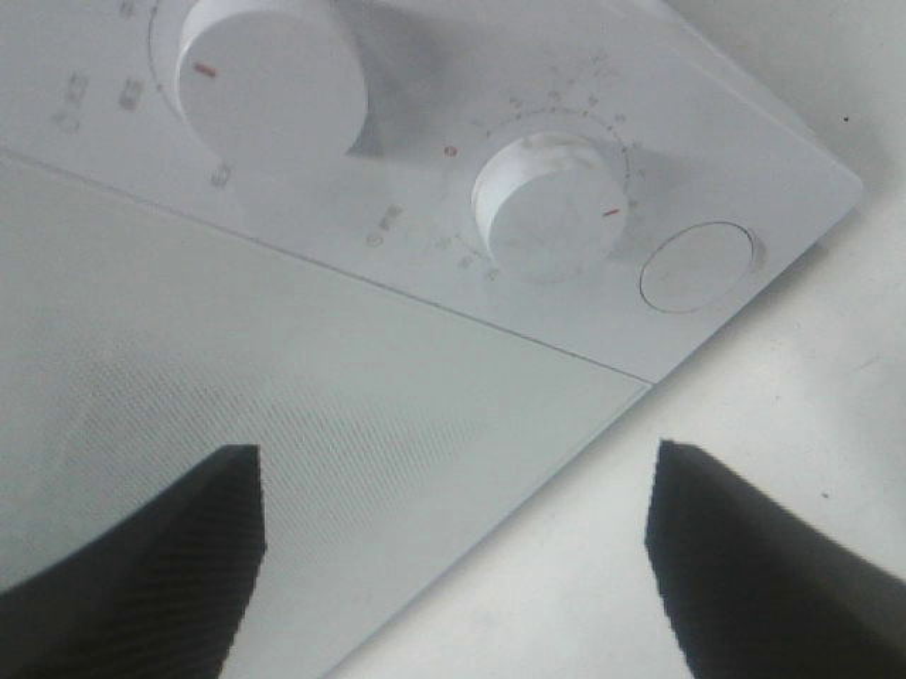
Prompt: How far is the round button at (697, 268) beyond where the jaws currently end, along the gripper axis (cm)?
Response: 10 cm

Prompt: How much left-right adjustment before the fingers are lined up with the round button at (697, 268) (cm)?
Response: 8 cm to the right

